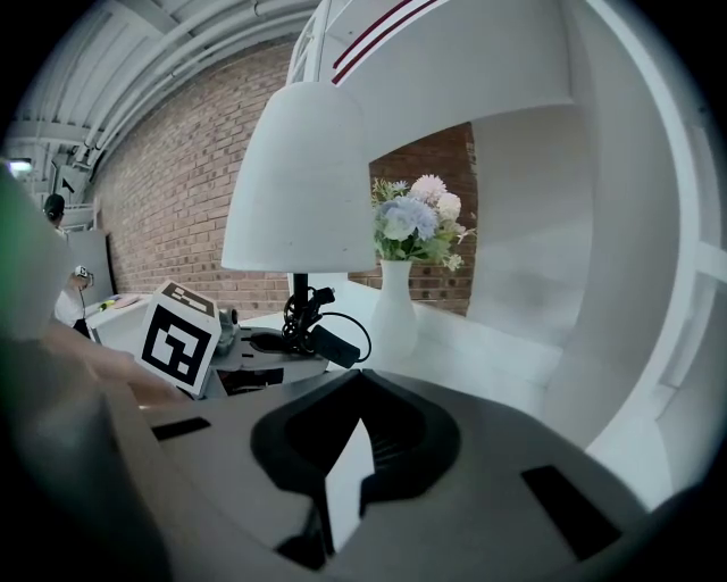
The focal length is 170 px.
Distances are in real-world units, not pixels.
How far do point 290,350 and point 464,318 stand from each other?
0.333 metres

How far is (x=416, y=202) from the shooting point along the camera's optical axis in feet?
0.746

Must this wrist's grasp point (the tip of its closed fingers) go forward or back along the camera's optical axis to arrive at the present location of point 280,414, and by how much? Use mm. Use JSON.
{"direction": "back", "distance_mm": 53}

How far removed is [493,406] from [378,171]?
2.771ft

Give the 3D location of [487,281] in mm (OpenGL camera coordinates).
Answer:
(575, 34, -703)

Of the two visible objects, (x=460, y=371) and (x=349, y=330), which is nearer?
(x=460, y=371)

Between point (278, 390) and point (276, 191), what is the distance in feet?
0.400

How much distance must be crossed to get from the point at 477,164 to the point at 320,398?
103.8 cm

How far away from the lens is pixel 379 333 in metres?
0.335

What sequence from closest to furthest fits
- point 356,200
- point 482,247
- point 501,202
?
point 356,200, point 501,202, point 482,247

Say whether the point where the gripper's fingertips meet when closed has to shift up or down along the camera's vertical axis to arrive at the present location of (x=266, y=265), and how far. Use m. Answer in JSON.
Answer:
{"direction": "up", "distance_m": 0.068}

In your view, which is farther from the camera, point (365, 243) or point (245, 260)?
point (365, 243)

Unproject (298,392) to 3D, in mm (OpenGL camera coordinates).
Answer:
(-32, -50, -72)

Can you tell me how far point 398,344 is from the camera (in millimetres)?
321

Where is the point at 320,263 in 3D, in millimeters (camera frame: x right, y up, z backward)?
(-29, 17, -112)

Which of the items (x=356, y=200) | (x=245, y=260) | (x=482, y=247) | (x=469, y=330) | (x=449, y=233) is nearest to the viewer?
(x=245, y=260)

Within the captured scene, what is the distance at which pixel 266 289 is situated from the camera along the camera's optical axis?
82.6 centimetres

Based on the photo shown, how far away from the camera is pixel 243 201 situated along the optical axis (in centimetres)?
10.2

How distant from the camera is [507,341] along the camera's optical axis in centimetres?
25.8

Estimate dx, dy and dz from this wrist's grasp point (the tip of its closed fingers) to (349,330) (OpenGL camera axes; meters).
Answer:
(-0.036, -0.059, -0.345)

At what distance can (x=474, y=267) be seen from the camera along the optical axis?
78.8cm

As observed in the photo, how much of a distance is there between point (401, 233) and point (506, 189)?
2.302 ft

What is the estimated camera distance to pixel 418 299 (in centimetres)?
83.5

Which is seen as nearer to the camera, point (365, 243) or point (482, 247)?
point (365, 243)

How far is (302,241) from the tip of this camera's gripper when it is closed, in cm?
9.1

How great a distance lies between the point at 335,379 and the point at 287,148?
16.0 cm

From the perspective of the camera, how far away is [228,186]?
67.4 cm
